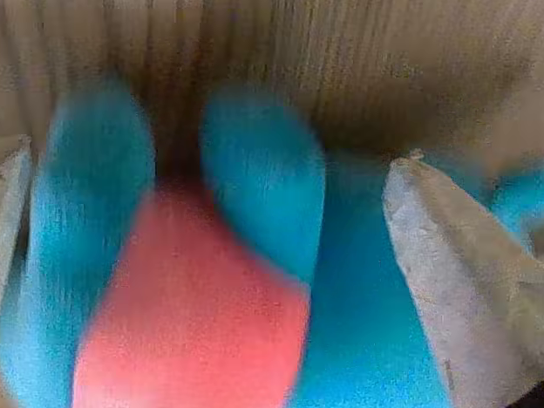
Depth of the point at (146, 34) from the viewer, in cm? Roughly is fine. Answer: approx. 13 cm
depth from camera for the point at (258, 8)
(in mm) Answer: approx. 136 mm
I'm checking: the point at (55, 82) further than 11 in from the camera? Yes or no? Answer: no
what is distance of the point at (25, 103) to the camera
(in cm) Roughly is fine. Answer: approx. 13 cm
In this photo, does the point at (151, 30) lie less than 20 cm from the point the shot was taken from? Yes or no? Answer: yes
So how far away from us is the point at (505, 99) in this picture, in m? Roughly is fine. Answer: approx. 0.22 m
